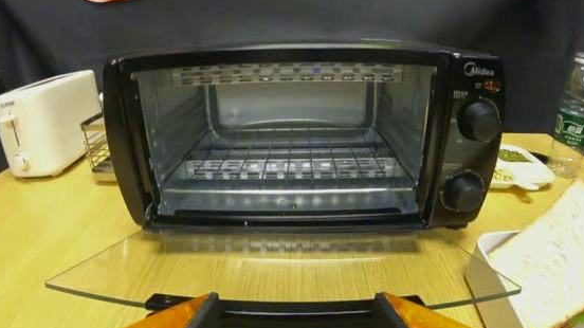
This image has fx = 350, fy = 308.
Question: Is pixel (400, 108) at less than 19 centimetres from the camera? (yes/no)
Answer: no

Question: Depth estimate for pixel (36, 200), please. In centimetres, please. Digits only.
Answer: 37.5

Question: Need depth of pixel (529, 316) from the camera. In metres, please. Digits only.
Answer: 0.149

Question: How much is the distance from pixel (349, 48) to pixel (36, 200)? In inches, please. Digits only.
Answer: 17.9

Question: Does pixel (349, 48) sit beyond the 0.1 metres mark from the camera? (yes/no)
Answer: yes

